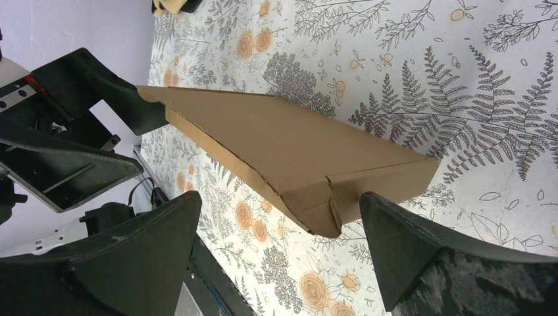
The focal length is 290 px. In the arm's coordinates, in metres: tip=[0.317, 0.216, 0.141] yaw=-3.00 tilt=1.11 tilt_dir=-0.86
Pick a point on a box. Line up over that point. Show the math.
Box: at (306, 159)
Where the gripper would land: (399, 180)
Offset right in the image ≈ 0.006 m (measured in the arm's xy plane; from this camera angle, the point appears left of the landing spot)
Offset up in the image ≈ 0.019 m
Image right, in the arm's axes = (cos(yaw), sin(yaw)) = (cos(-3.00), sin(-3.00)) = (-0.990, -0.141)
Image up, in the arm's axes = (-sin(yaw), cos(yaw)) = (0.141, -0.990)
Move = offset right × image right + offset up × image up = 0.006 × (-0.990, -0.141) + 0.019 × (0.141, -0.990) = (-0.003, -0.020) m
Goal = tip + move = (0.317, 0.216) + (-0.003, -0.020) = (0.314, 0.196) m
Length of the move = √((-0.003)² + (-0.020)²) = 0.02022 m
Lined up before moving (within 0.02 m)? 0.02022 ≥ 0.02, so no
